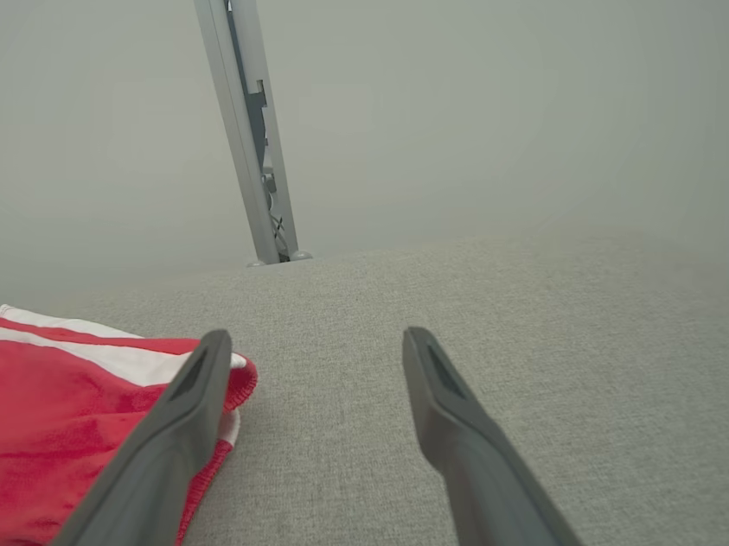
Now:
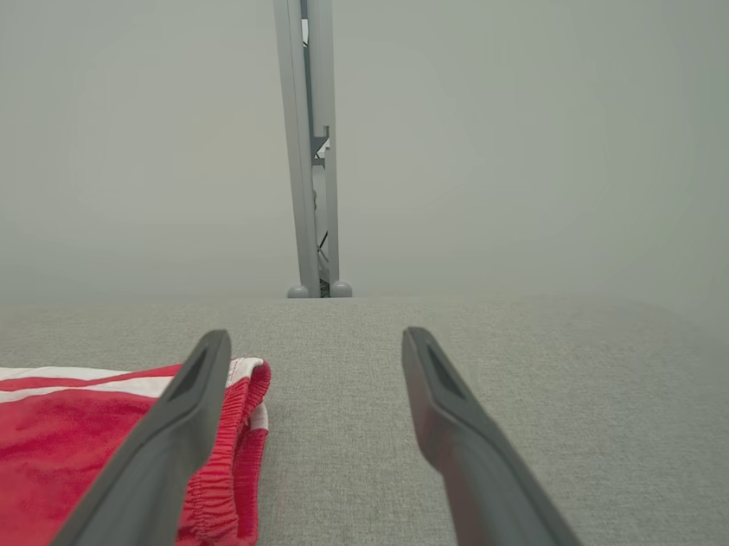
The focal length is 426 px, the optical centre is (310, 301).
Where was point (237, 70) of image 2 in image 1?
[152, 26]
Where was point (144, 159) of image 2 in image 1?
[66, 139]
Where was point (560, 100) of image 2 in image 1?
[507, 24]
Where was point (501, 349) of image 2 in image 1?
[463, 289]
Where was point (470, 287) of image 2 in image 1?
[436, 239]
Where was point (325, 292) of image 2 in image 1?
[286, 263]
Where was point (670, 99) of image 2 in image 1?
[622, 11]
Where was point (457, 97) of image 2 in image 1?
[397, 31]
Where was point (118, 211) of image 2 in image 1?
[46, 200]
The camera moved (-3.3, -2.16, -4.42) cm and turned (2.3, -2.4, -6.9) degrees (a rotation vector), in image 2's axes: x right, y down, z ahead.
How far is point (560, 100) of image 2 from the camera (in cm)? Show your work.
Match in image 1: (507, 24)
Lens distortion: small
Corrected for the turn = (507, 24) rotated by (-2.3, 2.4, 6.9) degrees = (555, 68)
Parallax in y = 68 - 100 = -32 px
Pixels from centre = 68 - 301 = -233 px
Depth = (focal length * move down - pixels from centre * move ahead) / parallax = (426 * (-2.16) - (-233) * (-4.42)) / (-32) = (-920.16 - 1029.86) / (-32) = -1950.02 / (-32) = 60.9 cm
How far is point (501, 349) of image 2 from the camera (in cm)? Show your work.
Match in image 1: (463, 289)
Lens distortion: small
Corrected for the turn = (463, 289) rotated by (-2.3, 2.4, 6.9) degrees = (483, 326)
Parallax in y = 326 - 349 = -23 px
Pixels from centre = 326 - 301 = 25 px
Depth = (focal length * move down - pixels from centre * move ahead) / parallax = (426 * (-2.16) - 25 * (-4.42)) / (-23) = (-920.16 - (-110.5)) / (-23) = -809.66 / (-23) = 35.2 cm
